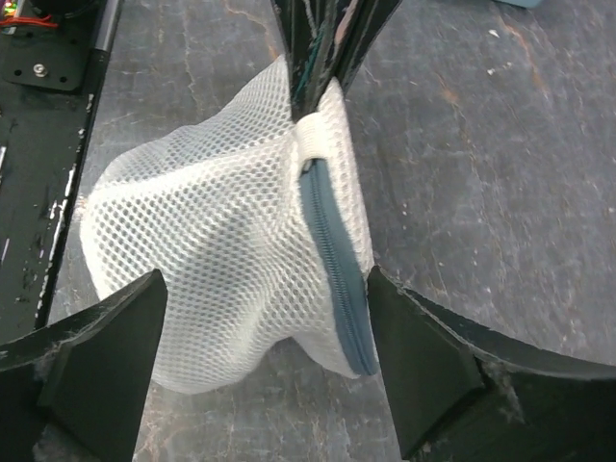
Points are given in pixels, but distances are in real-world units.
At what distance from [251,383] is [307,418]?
0.173 feet

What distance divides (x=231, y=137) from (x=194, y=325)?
0.307ft

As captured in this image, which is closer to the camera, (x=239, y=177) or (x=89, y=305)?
(x=239, y=177)

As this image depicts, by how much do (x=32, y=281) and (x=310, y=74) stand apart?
11.53 inches

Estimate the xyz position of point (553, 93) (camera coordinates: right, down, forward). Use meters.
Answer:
(0.251, -0.141, 0.449)

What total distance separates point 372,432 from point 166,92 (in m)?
0.347

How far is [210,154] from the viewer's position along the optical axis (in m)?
0.194

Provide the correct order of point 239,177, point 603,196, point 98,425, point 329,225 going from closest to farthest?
point 98,425 < point 329,225 < point 239,177 < point 603,196

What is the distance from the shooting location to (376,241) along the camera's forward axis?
0.379m

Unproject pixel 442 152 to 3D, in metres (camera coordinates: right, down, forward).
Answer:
(0.127, -0.075, 0.411)

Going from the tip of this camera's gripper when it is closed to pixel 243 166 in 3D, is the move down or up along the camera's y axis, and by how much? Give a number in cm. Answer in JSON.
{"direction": "up", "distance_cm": 4.6}

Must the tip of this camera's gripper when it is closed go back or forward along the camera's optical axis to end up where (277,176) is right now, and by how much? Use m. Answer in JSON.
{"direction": "forward", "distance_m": 0.031}

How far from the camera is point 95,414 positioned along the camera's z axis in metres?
0.086

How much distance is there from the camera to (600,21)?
48.2 cm

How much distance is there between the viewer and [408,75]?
1.396ft

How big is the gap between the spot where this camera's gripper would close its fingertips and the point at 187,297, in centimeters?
6.3

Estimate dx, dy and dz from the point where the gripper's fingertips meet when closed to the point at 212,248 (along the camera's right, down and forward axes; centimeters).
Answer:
(-2.8, -0.9, 3.8)

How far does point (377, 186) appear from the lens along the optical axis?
1.285 feet

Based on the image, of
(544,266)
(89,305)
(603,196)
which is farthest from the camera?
(603,196)

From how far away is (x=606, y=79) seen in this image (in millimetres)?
464

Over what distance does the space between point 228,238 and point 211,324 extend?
0.048 metres

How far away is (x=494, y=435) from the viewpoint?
6.9 centimetres

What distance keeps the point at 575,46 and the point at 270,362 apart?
1.495 ft

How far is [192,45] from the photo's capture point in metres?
0.394

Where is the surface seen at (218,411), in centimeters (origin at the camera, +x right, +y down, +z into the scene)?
(-7.2, 14.3, 32.4)

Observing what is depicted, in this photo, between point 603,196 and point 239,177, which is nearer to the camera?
point 239,177

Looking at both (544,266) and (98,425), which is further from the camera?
(544,266)
